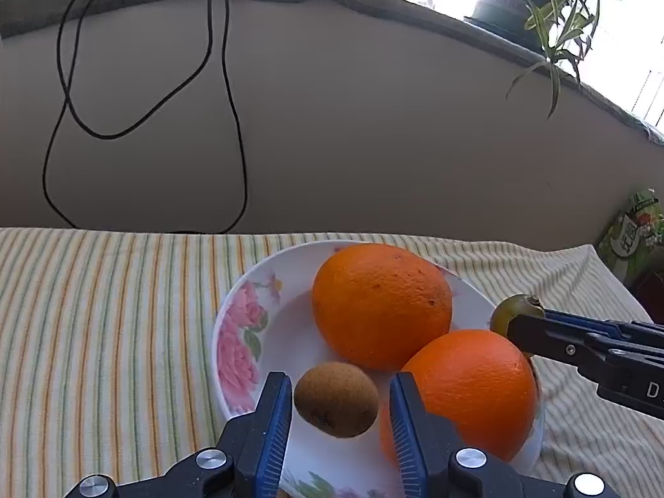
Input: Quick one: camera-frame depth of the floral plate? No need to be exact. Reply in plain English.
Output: Measured from the camera, the floral plate is 19 cm away.
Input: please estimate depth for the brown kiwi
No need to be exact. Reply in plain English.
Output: In camera coordinates, the brown kiwi has a depth of 11 cm.
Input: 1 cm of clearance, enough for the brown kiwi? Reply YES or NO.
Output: NO
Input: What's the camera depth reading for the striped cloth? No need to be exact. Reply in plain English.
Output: Along the camera's viewing axis, the striped cloth is 16 cm out.
